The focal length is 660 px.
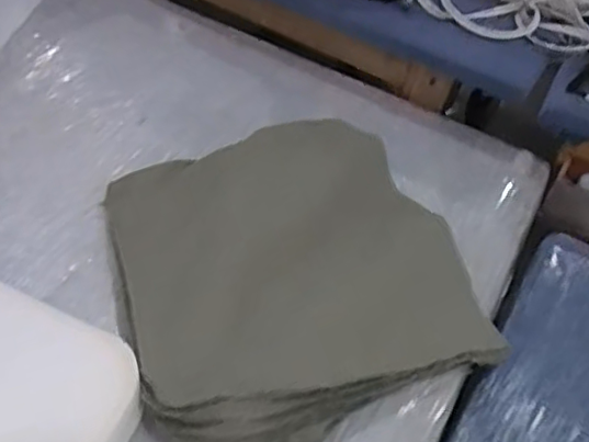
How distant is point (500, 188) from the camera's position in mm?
1142

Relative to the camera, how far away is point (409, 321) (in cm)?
89.9

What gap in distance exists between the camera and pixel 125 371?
0.729 meters

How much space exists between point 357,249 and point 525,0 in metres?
0.688

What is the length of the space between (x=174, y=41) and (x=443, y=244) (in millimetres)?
669

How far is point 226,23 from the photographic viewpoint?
137.6 centimetres

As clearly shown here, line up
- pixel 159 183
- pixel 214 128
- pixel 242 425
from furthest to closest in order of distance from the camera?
pixel 214 128 → pixel 159 183 → pixel 242 425

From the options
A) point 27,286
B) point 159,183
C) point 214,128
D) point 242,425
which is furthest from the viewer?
point 214,128

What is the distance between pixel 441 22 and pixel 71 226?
766 mm

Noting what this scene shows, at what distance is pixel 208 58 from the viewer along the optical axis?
124.2 cm

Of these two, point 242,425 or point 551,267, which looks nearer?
point 242,425

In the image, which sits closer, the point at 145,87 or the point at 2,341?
the point at 2,341

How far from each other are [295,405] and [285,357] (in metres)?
0.134

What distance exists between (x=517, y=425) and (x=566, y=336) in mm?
162

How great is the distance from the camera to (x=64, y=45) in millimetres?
1219

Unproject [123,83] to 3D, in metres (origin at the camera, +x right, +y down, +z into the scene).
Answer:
(-0.318, -0.254, 1.176)

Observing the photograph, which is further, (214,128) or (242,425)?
(214,128)

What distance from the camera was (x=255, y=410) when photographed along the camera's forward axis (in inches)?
27.74

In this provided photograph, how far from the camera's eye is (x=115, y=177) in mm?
1011

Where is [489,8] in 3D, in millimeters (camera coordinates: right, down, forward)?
(361, -402, 1264)

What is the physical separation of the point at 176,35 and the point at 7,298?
720 millimetres

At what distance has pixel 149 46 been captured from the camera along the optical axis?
1.256m

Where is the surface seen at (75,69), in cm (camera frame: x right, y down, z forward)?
(-41.1, -28.2, 116.9)
